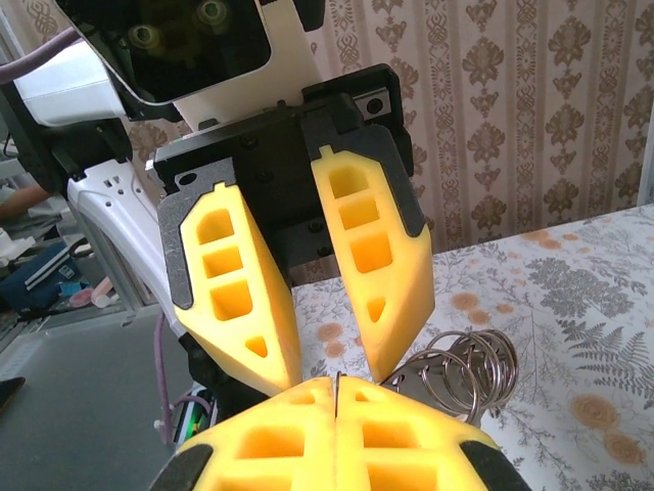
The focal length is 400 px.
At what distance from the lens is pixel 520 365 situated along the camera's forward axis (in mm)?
463

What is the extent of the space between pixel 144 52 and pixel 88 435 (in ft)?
1.878

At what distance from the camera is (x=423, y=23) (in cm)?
61.0

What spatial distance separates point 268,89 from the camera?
143mm

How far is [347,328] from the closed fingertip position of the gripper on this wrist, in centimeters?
50.2

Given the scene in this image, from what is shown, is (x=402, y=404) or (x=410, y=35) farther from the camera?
(x=410, y=35)

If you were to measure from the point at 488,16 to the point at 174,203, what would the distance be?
66.5 cm

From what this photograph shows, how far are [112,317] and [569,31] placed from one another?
0.938 m

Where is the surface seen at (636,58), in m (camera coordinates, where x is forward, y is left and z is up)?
(0.657, -0.510, 0.310)

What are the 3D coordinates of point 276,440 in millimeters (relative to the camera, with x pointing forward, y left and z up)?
(72, 10, -35)

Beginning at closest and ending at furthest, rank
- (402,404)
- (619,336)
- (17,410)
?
(402,404), (619,336), (17,410)

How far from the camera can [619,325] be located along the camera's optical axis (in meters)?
0.480

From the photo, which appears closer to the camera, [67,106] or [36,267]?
[67,106]

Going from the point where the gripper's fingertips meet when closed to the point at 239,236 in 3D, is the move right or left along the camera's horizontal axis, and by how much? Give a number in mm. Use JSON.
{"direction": "left", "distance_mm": 27}

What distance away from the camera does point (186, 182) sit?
0.438ft

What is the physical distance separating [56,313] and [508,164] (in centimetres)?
94.7

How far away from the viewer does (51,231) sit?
123.1 cm

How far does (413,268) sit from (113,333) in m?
0.743

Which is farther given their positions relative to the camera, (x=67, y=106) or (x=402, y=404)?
(x=67, y=106)

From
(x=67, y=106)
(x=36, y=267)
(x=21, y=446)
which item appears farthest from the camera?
(x=36, y=267)

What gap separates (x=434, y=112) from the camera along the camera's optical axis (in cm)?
67.3

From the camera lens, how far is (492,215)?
76.9cm

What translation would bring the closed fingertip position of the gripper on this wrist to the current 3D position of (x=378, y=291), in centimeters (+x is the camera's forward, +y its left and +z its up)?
(0.9, -1.1, 2.4)

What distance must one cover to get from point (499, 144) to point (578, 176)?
0.180m

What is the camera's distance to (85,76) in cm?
29.3

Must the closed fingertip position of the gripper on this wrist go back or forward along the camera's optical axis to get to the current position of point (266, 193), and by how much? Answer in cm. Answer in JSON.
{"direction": "forward", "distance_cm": 5.8}

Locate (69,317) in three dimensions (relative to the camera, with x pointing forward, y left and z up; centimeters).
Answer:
(79.4, 52.3, -14.5)
